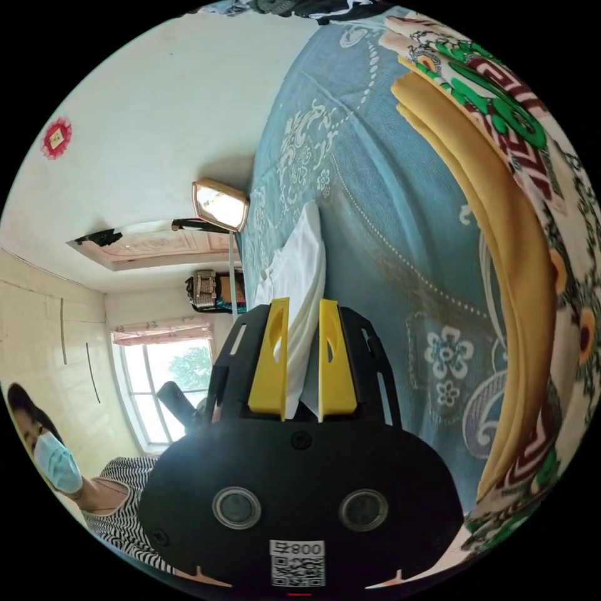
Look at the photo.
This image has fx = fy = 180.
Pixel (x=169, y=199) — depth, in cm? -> approximately 108.9 centimeters
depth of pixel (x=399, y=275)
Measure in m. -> approximately 0.186 meters
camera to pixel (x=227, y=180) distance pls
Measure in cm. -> approximately 108.5 centimeters
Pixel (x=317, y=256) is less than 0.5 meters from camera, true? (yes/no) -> yes
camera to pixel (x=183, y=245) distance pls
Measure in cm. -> approximately 220.7 centimeters
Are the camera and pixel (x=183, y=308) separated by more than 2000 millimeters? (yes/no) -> yes
